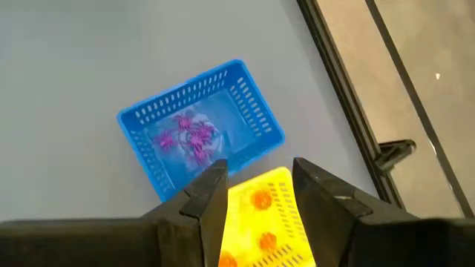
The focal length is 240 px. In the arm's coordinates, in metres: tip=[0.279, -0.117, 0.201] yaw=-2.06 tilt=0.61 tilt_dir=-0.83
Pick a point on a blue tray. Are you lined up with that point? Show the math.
Blue tray: pixel (201, 129)
Spot straight below the gripper: (206, 180)
Error right in the image ≈ -0.010 m
Error up in the image ≈ 0.064 m
Image right, in the arm's axes = (cos(yaw), sin(yaw)) = (cos(-2.06), sin(-2.06)) = (-0.470, -0.883)
Image up, in the arm's axes = (-sin(yaw), cos(yaw)) = (0.883, -0.470)
Move = error right · image right + error up · image up = -0.010 · (-0.470, -0.883) + 0.064 · (0.883, -0.470) = (0.061, -0.021) m
Goal = tip + move = (0.279, -0.117) + (0.061, -0.021) = (0.340, -0.138) m
Distance to move = √(0.061² + (-0.021)²) = 0.065 m
Lined up (within 0.02 m)? 0.065 ≥ 0.02, so no
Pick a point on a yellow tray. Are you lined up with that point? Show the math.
Yellow tray: pixel (259, 222)
Spot straight below the gripper: (206, 180)
Error right in the image ≈ 0.068 m
Error up in the image ≈ -0.052 m
Image right, in the arm's axes = (cos(yaw), sin(yaw)) = (cos(-2.06), sin(-2.06)) = (-0.470, -0.883)
Image up, in the arm's axes = (-sin(yaw), cos(yaw)) = (0.883, -0.470)
Move = error right · image right + error up · image up = 0.068 · (-0.470, -0.883) + (-0.052) · (0.883, -0.470) = (-0.078, -0.036) m
Goal = tip + move = (0.279, -0.117) + (-0.078, -0.036) = (0.201, -0.153) m
Distance to move = √((-0.078)² + (-0.036)²) = 0.086 m
Lined up (within 0.02 m)? 0.086 ≥ 0.02, so no
